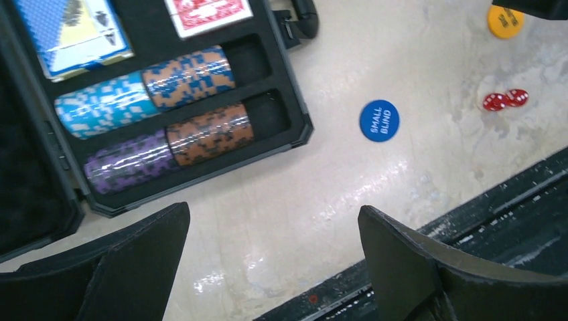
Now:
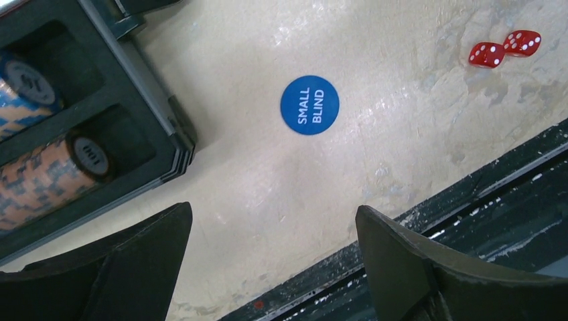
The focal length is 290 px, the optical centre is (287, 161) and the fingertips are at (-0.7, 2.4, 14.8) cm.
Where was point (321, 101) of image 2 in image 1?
[388, 118]
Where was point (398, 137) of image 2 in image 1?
[437, 153]
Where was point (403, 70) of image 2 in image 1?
[441, 106]
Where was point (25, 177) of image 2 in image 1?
[212, 123]
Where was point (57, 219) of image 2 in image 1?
[207, 166]
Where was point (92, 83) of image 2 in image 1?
[253, 77]
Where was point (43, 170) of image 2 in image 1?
[226, 120]
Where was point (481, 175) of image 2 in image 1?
[494, 196]
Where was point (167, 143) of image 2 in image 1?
[300, 119]
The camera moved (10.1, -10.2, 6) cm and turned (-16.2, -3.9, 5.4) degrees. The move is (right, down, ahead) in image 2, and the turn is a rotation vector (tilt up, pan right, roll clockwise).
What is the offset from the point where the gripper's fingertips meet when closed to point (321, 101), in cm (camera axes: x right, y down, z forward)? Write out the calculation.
Same point in image 1: (388, 118)
Lens distortion: small
With the camera's turn undone = (388, 118) rotated by (16.2, 3.9, -5.4) degrees = (412, 14)
Disparity in x = 412 − 321 = 91 px
Pixels from centre = 412 − 287 = 125 px
Depth = (focal length × move right − pixels from centre × move ahead) / disparity = (290 × 10.1 − 125 × 6) / 91 = (2929 − 750) / 91 = 2179 / 91 = 23.9 cm
Right of the camera = (x − centre x) × depth / focal length = (321 − 287) × 23.9 / 290 = 2.8 cm
Down from the camera = (y − centre y) × depth / focal length = (101 − 161) × 23.9 / 290 = -4.9 cm
Offset = (right, down, depth) − fingertips = (2.8, -4.9, 23.9) − (-0.7, 2.4, 14.8) = (3.5, -7.3, 9.1) cm
Between the fingers? no
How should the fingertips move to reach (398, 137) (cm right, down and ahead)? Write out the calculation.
Same point in image 1: (437, 153)
Lens distortion: small
With the camera's turn undone = (437, 153) rotated by (16.2, 3.9, -5.4) degrees = (467, 49)
Disparity in y = 49 − 137 = -88 px
Pixels from centre = 49 − 161 = -112 px
Depth = (focal length × move down − pixels from centre × move ahead) / disparity = (290 × (-10.2) − (-112) × 6) / (-88) = (-2958 − (-672)) / (-88) = -2286 / (-88) = 26.0 cm
Right of the camera = (x − centre x) × depth / focal length = (398 − 287) × 26.0 / 290 = 10.0 cm
Down from the camera = (y − centre y) × depth / focal length = (137 − 161) × 26.0 / 290 = -2.2 cm
Offset = (right, down, depth) − fingertips = (10.0, -2.2, 26.0) − (-0.7, 2.4, 14.8) = (10.7, -4.6, 11.2) cm
Between the fingers? no
